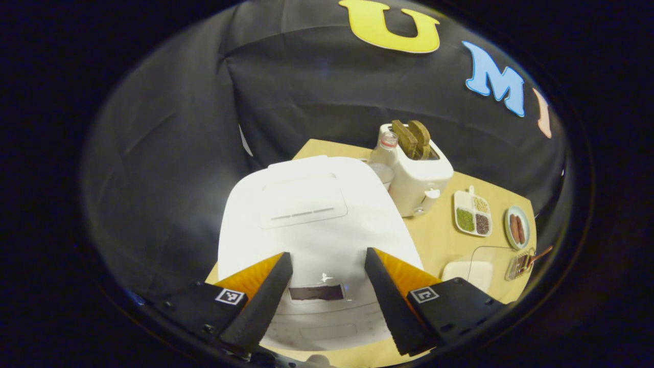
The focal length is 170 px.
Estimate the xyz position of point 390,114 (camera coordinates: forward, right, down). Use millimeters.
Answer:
(528, 239, -309)

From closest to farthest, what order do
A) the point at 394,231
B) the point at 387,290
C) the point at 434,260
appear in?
the point at 387,290, the point at 394,231, the point at 434,260

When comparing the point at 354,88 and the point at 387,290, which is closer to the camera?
the point at 387,290

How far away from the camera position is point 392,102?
48.9 cm

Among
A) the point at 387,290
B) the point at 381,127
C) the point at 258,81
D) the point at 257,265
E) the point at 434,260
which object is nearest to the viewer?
the point at 387,290

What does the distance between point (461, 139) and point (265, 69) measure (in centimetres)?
87.2

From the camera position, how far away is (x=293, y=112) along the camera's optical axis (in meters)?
0.613

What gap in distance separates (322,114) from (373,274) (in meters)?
0.636

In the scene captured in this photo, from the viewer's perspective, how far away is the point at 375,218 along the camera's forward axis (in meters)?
0.189

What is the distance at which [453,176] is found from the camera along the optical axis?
0.491m

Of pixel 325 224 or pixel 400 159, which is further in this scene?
pixel 400 159

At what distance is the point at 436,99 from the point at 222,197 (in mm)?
1048

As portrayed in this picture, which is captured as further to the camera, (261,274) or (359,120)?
(359,120)

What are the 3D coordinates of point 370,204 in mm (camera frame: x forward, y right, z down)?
(204, 56, 26)

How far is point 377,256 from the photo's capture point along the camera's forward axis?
13.1cm

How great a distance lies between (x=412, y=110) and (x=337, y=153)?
1.171 ft

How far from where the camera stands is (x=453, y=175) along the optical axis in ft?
1.624

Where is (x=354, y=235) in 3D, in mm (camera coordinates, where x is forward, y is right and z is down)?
(176, 31, 64)

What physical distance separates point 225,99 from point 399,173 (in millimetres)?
755

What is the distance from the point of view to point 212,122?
521mm

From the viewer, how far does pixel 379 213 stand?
194 mm

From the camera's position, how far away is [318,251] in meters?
0.166

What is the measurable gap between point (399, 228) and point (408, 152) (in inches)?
9.13
